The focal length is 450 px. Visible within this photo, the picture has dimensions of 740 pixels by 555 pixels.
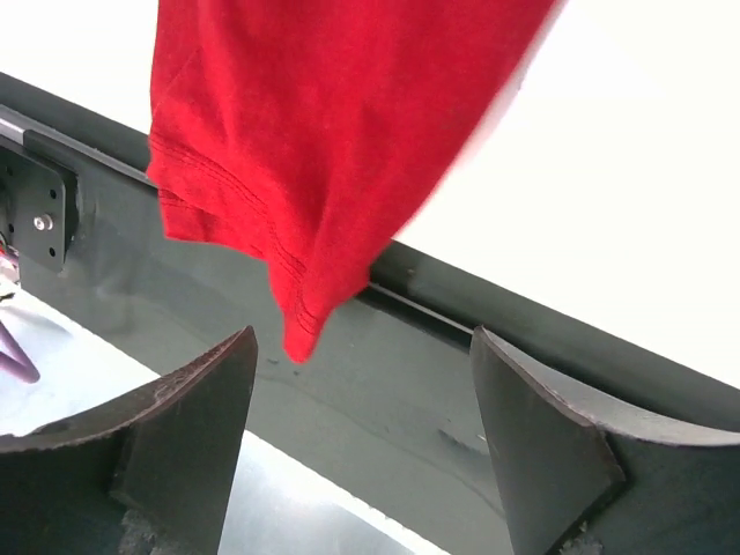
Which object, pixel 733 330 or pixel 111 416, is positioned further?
pixel 733 330

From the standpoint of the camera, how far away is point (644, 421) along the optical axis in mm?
76

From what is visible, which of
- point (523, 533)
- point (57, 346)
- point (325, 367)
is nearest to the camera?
point (523, 533)

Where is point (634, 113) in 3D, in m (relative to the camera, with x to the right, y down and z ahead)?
(0.093, -0.057, 0.156)

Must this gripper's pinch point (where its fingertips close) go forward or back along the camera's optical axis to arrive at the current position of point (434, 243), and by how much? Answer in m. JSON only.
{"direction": "forward", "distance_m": 0.049}

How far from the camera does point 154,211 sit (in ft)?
0.846

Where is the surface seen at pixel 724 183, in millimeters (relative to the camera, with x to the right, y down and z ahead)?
(121, -32, 151)

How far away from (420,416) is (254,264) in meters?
0.116

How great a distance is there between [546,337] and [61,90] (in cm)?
29.8

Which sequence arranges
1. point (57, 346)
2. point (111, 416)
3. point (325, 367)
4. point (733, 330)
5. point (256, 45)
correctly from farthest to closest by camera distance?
1. point (57, 346)
2. point (325, 367)
3. point (256, 45)
4. point (733, 330)
5. point (111, 416)

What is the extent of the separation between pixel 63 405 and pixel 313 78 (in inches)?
13.27

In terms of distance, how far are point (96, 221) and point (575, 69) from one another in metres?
0.273

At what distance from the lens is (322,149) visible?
0.194m

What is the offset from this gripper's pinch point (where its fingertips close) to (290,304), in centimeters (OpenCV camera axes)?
(-3.4, -0.9, 6.0)

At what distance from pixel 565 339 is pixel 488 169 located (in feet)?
0.253

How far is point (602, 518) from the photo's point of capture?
0.068 m

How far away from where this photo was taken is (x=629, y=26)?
0.490ft

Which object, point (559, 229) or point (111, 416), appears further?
point (559, 229)

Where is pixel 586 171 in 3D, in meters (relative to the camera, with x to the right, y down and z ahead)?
(0.081, -0.040, 0.167)

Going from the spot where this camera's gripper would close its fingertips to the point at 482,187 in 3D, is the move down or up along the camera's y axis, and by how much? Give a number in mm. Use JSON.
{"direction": "up", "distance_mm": 58}

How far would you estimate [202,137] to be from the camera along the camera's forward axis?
0.212m

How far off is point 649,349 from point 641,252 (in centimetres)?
3.9

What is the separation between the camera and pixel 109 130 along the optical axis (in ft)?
0.844

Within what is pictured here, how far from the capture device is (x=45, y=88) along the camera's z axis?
268 millimetres

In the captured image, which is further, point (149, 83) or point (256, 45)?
point (149, 83)

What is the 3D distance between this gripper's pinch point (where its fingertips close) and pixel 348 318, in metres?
0.077

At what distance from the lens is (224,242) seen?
239 mm
